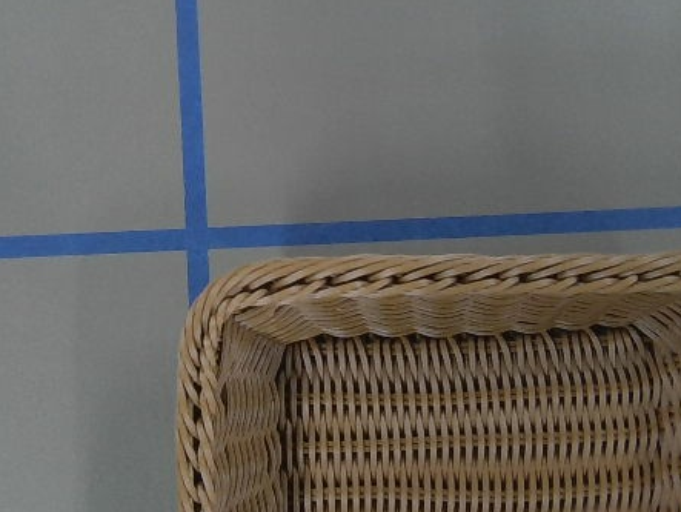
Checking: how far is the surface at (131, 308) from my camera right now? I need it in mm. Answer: 326 mm
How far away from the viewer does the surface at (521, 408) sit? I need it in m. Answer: 0.321 m
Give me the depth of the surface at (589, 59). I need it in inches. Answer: 13.5 in
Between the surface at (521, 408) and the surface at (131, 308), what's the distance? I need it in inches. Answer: 7.2 in
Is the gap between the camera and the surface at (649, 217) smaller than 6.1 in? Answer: no
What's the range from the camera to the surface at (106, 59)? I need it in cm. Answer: 32.6 cm
